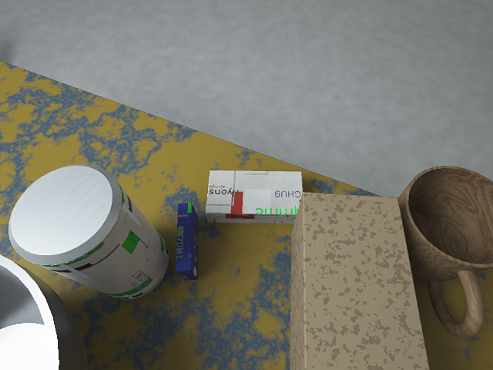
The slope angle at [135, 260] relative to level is 90 deg.
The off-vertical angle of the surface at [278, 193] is 90 deg.
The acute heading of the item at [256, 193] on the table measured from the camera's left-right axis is 2 deg.
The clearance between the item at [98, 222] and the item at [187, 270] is 0.5 in.
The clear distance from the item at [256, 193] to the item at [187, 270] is 0.4 in.
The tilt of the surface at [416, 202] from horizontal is 87 deg.
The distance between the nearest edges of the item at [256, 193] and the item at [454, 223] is 2.7 in.
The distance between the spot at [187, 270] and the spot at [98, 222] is 3.8 in.
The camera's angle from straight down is 30 deg.
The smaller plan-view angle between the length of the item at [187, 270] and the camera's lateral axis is 85 deg.
